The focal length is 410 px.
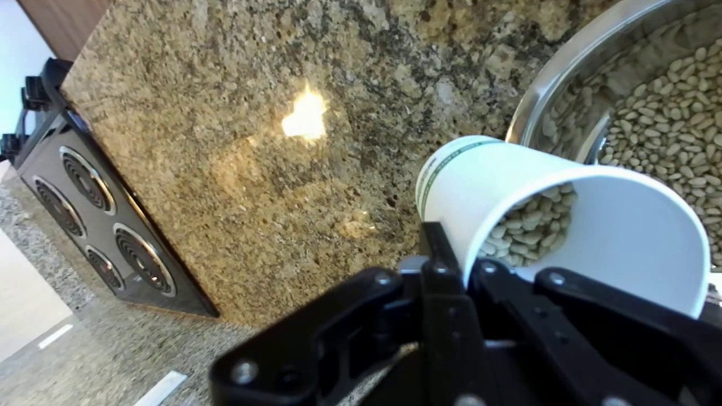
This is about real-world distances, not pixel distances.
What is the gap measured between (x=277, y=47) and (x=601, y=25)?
0.31m

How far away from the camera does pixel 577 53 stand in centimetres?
21.1

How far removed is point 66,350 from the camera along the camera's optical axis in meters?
1.17

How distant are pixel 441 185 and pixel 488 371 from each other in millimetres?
110

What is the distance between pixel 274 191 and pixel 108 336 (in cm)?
88.7

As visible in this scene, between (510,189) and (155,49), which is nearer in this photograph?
(510,189)

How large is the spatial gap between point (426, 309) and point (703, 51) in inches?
9.73

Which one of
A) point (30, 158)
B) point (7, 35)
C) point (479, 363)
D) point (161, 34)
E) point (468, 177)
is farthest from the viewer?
point (7, 35)

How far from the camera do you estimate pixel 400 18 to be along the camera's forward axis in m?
0.34

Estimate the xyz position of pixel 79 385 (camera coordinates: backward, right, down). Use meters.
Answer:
(-0.930, -0.639, 0.408)

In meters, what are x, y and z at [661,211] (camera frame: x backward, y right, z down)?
(-0.147, 0.105, 0.003)

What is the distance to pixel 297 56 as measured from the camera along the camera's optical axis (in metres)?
0.42

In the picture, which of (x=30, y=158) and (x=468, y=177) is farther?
(x=30, y=158)

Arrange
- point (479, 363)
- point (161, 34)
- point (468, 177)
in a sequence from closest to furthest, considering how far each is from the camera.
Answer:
1. point (479, 363)
2. point (468, 177)
3. point (161, 34)

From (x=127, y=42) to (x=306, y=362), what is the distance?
638 millimetres

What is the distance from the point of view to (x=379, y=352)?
0.12m

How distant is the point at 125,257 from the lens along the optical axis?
3.456 ft

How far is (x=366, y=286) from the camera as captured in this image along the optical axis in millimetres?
116

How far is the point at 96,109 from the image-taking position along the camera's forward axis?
74.8cm

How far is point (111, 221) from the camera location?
3.209 feet

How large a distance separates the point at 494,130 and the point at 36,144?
1.12 meters

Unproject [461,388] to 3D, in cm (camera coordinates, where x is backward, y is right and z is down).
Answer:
(-7.2, 1.7, 3.2)

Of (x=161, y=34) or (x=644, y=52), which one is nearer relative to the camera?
(x=644, y=52)
